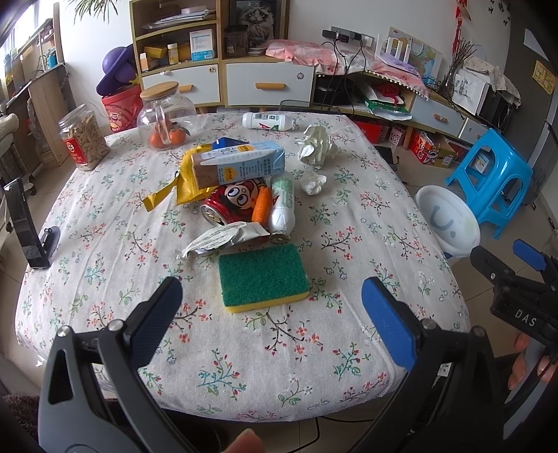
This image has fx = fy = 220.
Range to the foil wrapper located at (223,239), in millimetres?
207
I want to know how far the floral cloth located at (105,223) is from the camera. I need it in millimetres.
272
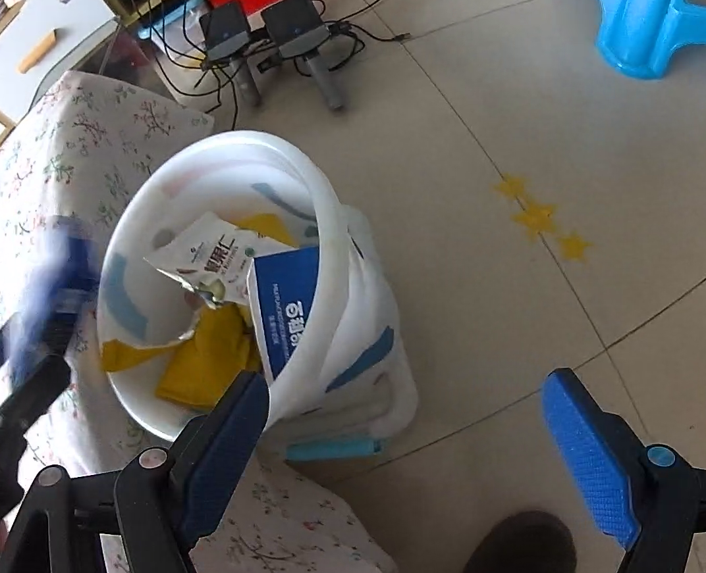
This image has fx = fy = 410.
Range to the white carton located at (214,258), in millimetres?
274
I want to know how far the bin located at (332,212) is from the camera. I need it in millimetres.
197
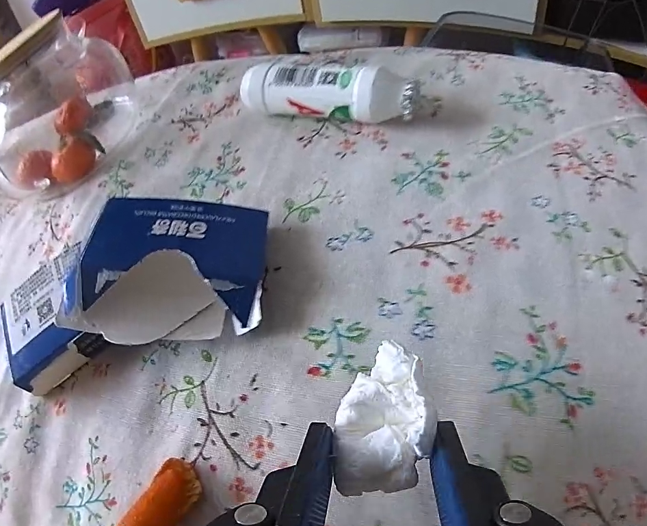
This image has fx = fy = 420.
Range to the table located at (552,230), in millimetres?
194
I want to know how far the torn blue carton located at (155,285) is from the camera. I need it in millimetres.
182
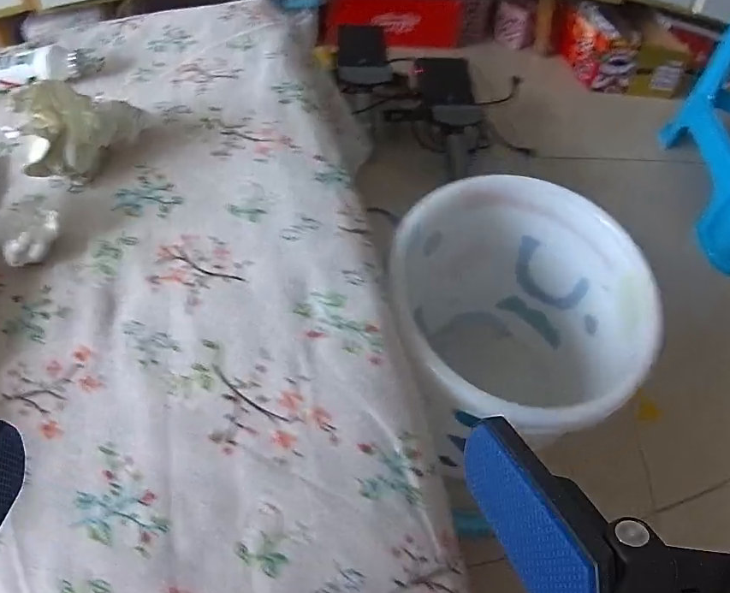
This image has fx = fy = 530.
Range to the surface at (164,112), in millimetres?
368
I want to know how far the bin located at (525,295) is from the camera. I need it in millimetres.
464
